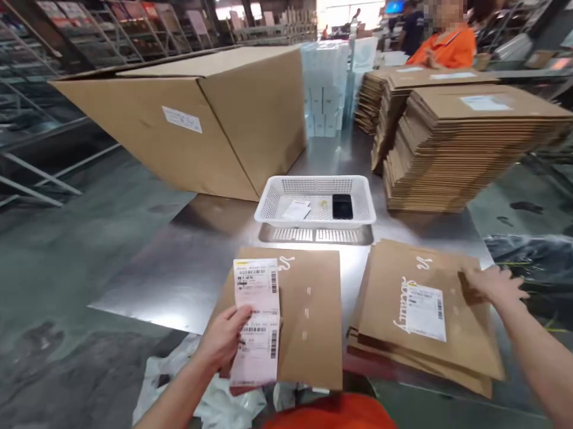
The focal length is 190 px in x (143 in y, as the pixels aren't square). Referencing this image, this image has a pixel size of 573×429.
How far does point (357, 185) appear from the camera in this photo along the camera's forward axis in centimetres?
73.6

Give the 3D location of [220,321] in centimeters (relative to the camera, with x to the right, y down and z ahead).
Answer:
(-11.4, 24.8, 33.9)

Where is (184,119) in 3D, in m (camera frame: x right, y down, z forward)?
(-0.272, -0.340, 0.545)

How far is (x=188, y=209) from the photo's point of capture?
967 millimetres

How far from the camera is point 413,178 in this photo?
0.57 m

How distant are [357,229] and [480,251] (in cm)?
40.6

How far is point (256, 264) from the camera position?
35.9cm

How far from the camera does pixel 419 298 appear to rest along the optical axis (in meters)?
0.42

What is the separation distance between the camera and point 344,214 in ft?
2.43

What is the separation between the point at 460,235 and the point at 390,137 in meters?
0.55

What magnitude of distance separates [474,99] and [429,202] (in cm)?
39.1

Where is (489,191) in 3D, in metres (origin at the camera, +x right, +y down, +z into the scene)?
(1.930, -0.286, 1.625)

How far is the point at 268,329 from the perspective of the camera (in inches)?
13.32

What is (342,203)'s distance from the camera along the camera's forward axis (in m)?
0.78

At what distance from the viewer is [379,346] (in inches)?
14.94

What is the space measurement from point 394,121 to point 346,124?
93.5 centimetres
